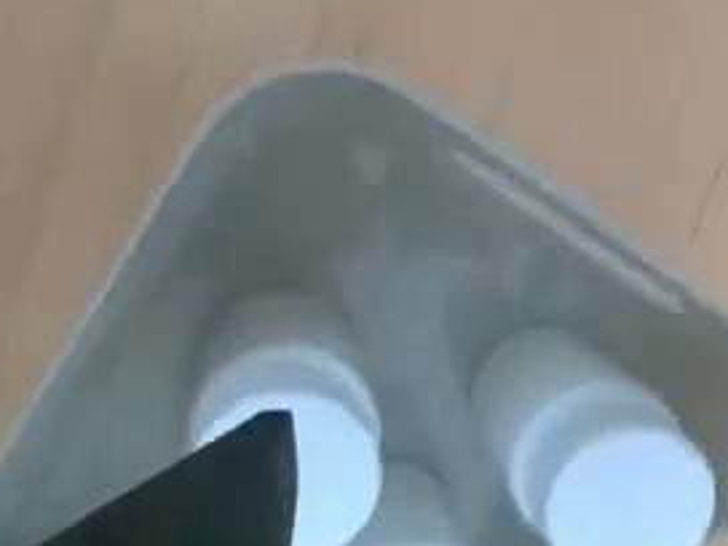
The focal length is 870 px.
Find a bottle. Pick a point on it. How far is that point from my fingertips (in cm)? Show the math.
Where the fingertips would meet: pixel (507, 469), depth ≈ 10.9 cm
Bottle: pixel (608, 475), depth ≈ 16.9 cm
Forward = object depth - fingertip depth = 16.9 - 10.9 = 6.0 cm
Right of the fingertips ≈ 2.6 cm
Down from the fingertips ≈ 1.1 cm
Total distance = √(forward² + right² + down²) = √(6.0² + 2.6² + 1.1²) = 6.6 cm
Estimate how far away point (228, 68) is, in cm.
21.0
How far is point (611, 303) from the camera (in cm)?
23.9
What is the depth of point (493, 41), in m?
0.218
